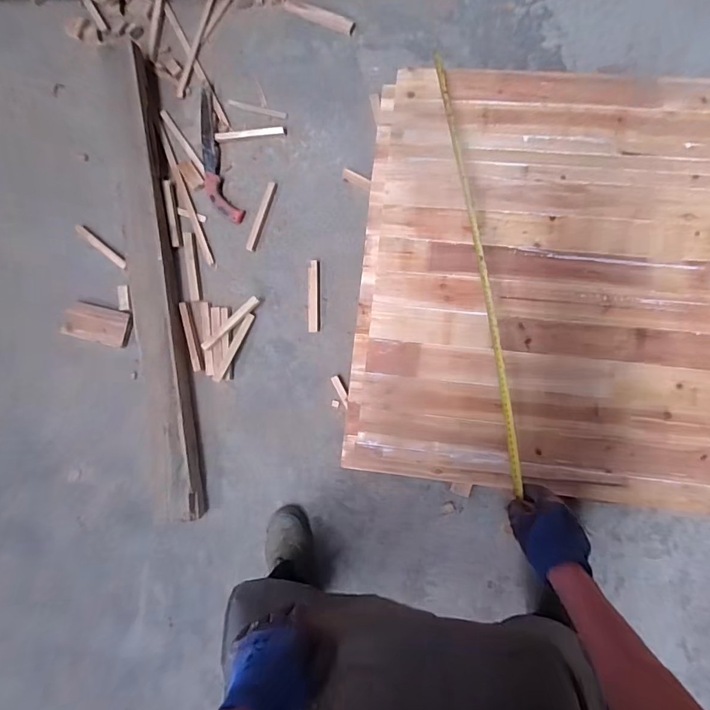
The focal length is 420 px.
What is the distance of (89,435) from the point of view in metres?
1.085

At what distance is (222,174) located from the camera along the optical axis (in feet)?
3.641

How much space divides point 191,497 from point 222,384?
0.879 feet

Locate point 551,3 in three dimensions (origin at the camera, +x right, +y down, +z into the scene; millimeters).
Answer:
(513, -919, 1077)

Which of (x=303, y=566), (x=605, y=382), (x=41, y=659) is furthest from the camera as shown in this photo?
(x=41, y=659)

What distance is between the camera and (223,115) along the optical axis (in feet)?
3.705

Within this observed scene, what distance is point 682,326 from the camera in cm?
86.5

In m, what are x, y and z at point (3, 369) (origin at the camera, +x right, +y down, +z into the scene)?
(-0.905, 0.036, 1.104)

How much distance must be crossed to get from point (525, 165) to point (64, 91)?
4.154ft

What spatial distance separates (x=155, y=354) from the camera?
40.76 inches

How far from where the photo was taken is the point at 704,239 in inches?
34.61

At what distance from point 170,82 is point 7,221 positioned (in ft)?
1.914

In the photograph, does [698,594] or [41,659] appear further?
[41,659]

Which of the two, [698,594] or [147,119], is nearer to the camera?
[698,594]

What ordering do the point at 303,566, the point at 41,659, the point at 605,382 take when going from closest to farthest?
the point at 605,382, the point at 303,566, the point at 41,659

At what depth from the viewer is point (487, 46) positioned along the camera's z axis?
42.67 inches

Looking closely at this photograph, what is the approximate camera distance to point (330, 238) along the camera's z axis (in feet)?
3.494

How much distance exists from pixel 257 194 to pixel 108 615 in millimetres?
1119

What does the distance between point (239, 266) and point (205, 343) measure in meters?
0.215

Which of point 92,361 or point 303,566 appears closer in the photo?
point 303,566

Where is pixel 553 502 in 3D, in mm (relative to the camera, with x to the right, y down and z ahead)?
(266, 197, 562)

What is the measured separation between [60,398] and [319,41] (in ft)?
3.842

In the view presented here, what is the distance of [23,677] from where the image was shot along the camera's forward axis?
3.499 feet
